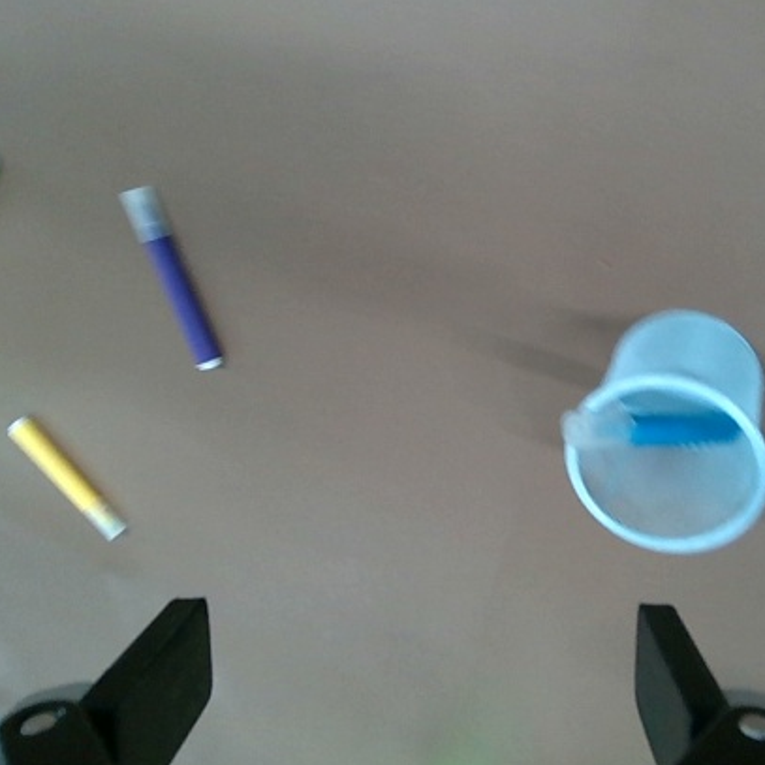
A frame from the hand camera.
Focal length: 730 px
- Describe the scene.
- A purple-blue marker and a yellow marker lie on a plain brownish-grey surface at the left. On the right, a light blue cup lies tipped toward the camera with a bright blue marker in it. Two black gripper fingers show at the bottom corners.
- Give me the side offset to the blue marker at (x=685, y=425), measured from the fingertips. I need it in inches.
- Right: 4.6 inches
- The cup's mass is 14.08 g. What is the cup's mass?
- The cup's mass is 14.08 g.
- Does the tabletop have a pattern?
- No, it looks plain, with only soft shadows across it.
